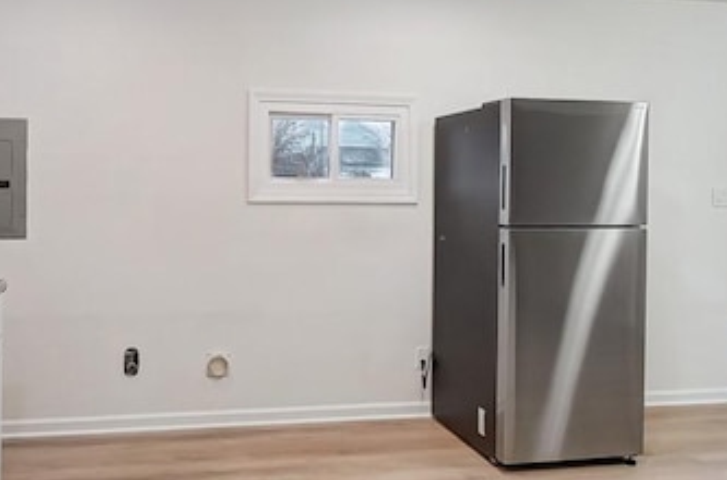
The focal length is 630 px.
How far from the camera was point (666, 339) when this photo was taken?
4.27 metres

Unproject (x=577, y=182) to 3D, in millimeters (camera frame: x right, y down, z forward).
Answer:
(973, -282, 3129)

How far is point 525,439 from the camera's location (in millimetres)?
3146

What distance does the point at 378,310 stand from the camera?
12.1 feet

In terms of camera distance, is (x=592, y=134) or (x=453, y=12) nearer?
(x=592, y=134)

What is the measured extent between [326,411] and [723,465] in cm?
191

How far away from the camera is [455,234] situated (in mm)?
3510

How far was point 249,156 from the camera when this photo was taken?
338 centimetres

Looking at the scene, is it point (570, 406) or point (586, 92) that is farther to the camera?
point (586, 92)

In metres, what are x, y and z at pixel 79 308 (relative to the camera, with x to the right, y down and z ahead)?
(-1.49, 0.36, 3.17)

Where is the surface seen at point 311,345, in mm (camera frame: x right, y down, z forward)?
(-311, 582, 3584)

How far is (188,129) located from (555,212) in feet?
6.16

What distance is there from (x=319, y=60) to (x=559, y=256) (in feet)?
5.28

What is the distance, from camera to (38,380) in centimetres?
313

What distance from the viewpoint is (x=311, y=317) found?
3575mm

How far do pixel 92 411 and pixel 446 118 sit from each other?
247cm

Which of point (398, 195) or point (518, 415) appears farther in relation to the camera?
point (398, 195)

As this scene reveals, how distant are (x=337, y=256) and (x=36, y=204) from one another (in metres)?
1.64

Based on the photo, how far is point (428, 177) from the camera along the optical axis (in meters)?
3.72

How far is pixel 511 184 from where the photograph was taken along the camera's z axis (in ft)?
9.95

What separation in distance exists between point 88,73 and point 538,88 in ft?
8.49
